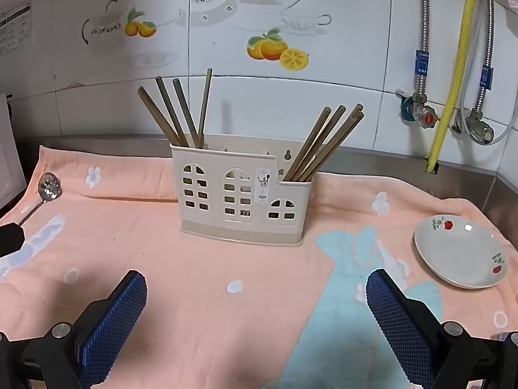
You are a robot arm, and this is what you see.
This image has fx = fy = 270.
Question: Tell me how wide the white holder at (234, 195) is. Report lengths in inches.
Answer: roughly 7.4 in

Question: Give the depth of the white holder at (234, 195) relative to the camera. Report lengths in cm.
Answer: roughly 36.9 cm

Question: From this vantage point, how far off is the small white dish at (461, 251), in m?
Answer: roughly 0.363 m

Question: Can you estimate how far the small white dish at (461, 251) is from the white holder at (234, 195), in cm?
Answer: roughly 39.3 cm

